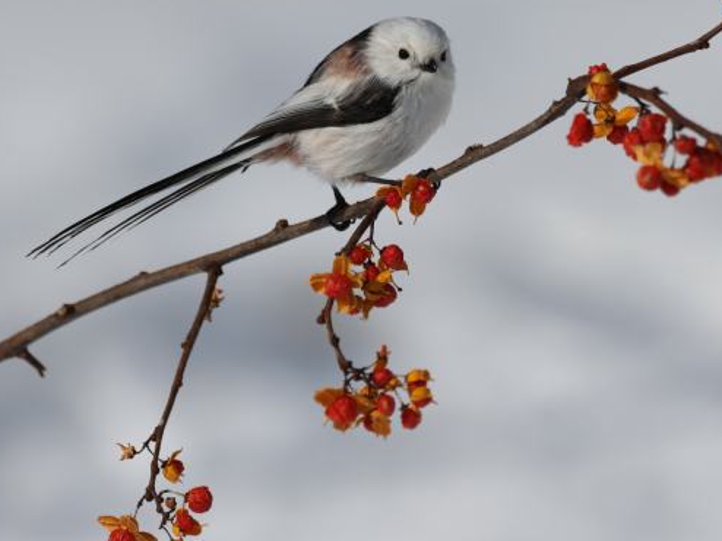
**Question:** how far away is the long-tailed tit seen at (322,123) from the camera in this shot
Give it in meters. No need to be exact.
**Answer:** 0.55 meters

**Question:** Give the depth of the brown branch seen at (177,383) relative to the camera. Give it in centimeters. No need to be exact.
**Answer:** 42 centimeters

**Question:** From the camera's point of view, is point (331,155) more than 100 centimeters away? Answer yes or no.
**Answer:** No

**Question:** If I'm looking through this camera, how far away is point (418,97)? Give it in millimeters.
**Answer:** 548 millimeters

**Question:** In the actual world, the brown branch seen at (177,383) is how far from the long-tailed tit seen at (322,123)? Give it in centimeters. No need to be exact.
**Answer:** 15 centimeters

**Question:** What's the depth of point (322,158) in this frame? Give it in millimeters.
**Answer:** 551 millimeters

